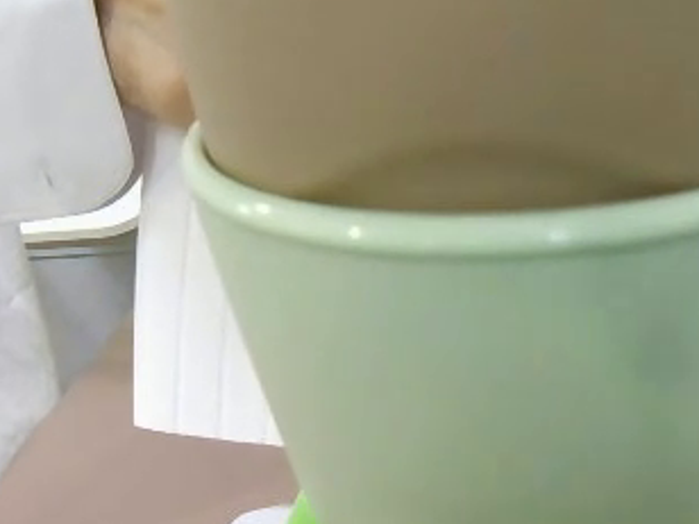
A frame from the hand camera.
Need depth of the point at 520,475 from the camera. 7.1 cm
Please report the distance between the lens and the point at 105,409. 65.3 cm
What's the distance to the point at 659,452 from the camera position? 6.8 cm
